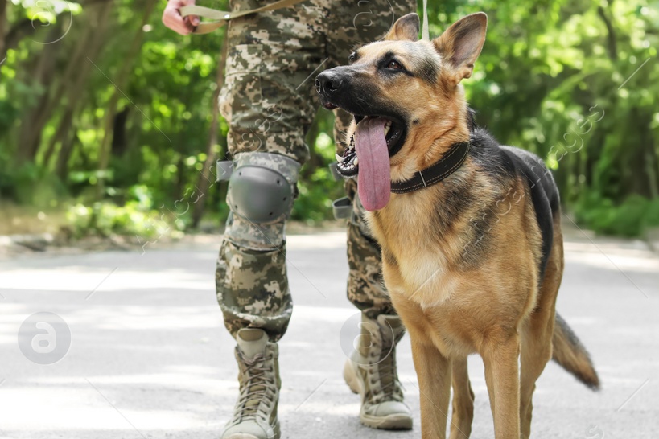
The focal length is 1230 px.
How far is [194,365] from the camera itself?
6518mm

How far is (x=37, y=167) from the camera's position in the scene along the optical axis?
790 inches

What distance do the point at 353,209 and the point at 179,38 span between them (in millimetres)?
19416

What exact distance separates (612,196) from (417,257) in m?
29.4

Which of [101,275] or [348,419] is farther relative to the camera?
[101,275]

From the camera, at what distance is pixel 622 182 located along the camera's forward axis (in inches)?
1280

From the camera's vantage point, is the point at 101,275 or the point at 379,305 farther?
the point at 101,275

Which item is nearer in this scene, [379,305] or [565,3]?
[379,305]

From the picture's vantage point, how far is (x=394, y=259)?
391 centimetres

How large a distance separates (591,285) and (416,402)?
783 cm

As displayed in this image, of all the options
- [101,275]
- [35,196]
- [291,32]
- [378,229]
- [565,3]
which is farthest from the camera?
[565,3]

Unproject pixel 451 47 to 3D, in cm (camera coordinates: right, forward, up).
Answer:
(37, 386, 53)

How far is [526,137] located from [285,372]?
24.1 metres

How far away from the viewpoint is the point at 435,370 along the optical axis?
3.95 m

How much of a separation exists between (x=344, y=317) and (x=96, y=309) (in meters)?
1.77

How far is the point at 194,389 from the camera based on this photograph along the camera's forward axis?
5.82 m

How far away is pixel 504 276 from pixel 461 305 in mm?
166

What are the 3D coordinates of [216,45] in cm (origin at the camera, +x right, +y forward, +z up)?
(-222, 2411, 343)

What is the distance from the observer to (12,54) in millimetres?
21140

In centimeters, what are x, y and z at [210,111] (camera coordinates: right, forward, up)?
(-244, 2518, 222)

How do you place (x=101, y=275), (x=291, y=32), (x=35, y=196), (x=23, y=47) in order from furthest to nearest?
1. (x=23, y=47)
2. (x=35, y=196)
3. (x=101, y=275)
4. (x=291, y=32)

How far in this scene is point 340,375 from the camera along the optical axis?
6.44m

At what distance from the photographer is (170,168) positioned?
2907 cm
